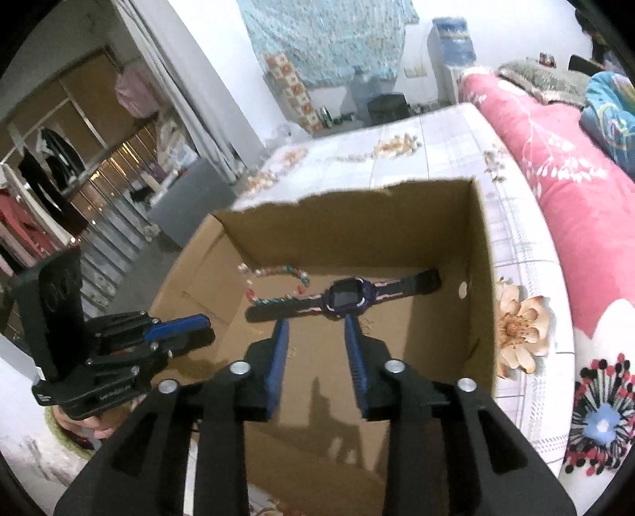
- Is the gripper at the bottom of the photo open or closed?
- The gripper is open.
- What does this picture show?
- A black gripper with blue-lined jaws is held over an open cardboard box containing a dark watch and a beaded bracelet, in a room with floral bedding and hanging clothes.
- Which is farther out, the point at 457,139 or the purple watch at 349,298?
- The point at 457,139.
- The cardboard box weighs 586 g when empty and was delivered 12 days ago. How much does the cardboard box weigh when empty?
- The cardboard box weighs 586 g when empty.
